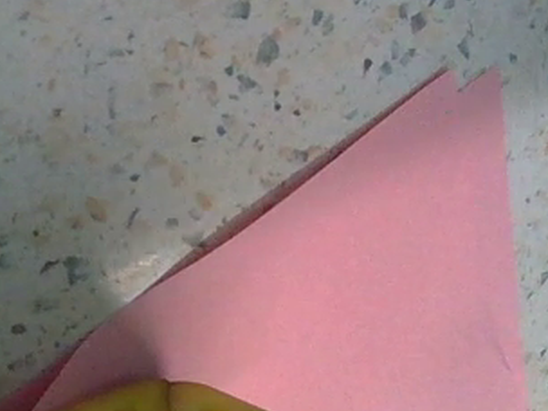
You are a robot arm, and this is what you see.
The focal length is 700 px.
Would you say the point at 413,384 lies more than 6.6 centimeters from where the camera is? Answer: Yes
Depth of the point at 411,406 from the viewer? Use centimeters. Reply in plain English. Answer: The distance from the camera to the point at 411,406 is 13.6 centimeters.
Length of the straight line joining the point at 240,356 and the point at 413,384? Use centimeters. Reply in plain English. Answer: The estimated distance from the point at 413,384 to the point at 240,356 is 4.6 centimeters.
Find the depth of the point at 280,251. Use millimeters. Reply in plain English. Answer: The distance from the camera to the point at 280,251 is 101 millimeters.
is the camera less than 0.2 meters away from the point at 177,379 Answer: Yes
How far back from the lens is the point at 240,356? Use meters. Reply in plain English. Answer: From where the picture was taken, the point at 240,356 is about 0.102 meters away.
